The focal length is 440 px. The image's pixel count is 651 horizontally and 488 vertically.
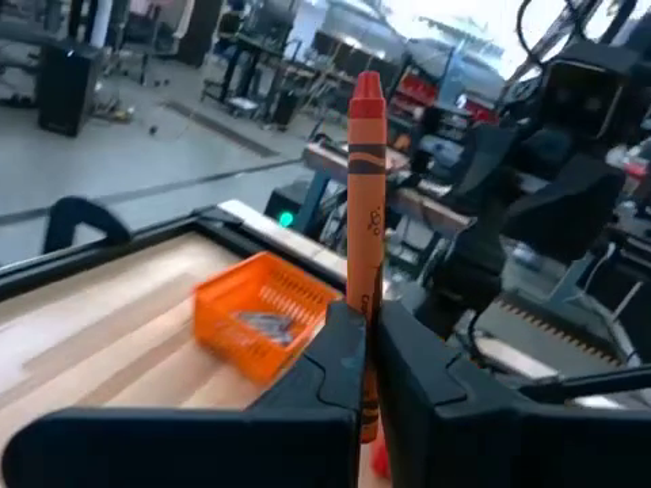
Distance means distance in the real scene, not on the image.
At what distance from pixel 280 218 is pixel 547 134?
6.254 feet

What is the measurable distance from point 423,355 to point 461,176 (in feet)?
0.795

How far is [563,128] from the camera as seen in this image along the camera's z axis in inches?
11.09

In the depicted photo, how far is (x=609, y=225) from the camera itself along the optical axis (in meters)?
0.259

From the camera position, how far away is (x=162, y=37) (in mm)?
5335

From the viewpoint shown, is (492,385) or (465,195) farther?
(465,195)

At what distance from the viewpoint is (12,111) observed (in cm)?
311.0

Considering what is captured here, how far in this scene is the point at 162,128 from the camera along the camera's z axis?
4150 mm

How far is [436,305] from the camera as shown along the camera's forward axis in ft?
1.832

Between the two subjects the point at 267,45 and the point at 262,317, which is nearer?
the point at 262,317

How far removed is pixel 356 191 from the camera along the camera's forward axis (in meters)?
0.101

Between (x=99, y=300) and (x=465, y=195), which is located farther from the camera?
(x=99, y=300)

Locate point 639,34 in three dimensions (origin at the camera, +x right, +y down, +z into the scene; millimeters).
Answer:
(206, -138, 285)

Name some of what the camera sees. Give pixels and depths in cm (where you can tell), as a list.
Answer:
- orange basket (261, 321)
- orange crayon (365, 176): 9.9 cm

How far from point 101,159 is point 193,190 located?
63.5 centimetres

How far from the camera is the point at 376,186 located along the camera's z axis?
10.0 centimetres

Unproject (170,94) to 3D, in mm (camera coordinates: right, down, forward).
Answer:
(-1848, -1785, 5238)

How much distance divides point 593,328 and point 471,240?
4.010 metres
